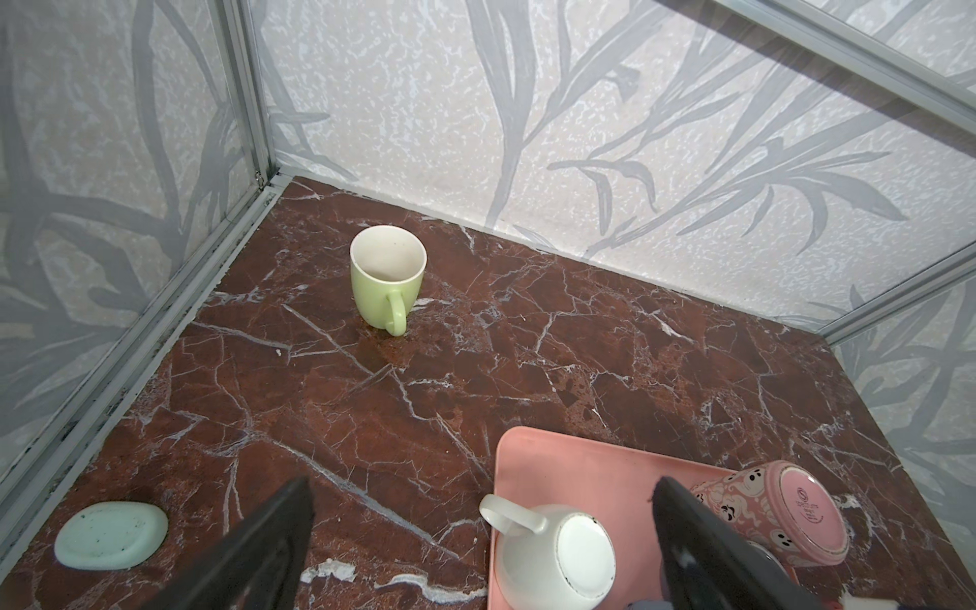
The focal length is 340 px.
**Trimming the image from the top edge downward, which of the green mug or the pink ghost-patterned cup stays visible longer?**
the pink ghost-patterned cup

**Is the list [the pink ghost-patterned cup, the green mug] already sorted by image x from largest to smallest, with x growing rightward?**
yes

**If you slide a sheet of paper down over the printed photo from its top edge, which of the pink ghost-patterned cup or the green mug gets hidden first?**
the green mug

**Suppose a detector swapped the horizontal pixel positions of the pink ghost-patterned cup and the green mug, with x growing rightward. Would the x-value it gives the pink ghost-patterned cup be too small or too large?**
too small

